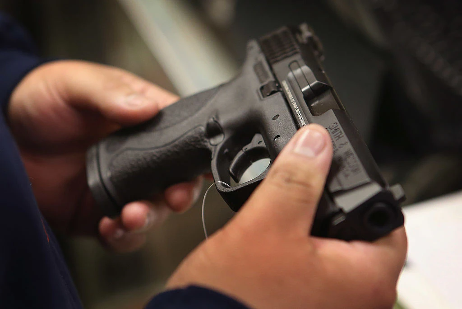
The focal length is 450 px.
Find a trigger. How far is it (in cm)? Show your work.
Location: (248, 156)
Edge pixels: (231, 176), (263, 139)
Apparent span = sqrt((263 - 231)^2 + (176 - 139)^2) = 49 px
Physical span: about 2.7 cm
Depth = focal length * physical span / apparent span = 450 * 2.7 / 49 = 24.8 cm
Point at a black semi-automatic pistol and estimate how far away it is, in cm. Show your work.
Location: (251, 139)
Edge pixels: (94, 146), (366, 146)
Apparent span = 366 - 94 = 272 px
Physical span: about 15.1 cm
Depth = focal length * physical span / apparent span = 450 * 15.1 / 272 = 25.0 cm
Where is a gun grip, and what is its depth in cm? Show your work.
Location: (151, 155)
Edge pixels: (92, 193), (218, 88)
Apparent span = sqrt((218 - 92)^2 + (193 - 88)^2) = 164 px
Physical span: about 9.6 cm
Depth = focal length * physical span / apparent span = 450 * 9.6 / 164 = 26.3 cm
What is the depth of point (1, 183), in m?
0.199
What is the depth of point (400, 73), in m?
0.384
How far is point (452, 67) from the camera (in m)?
0.357
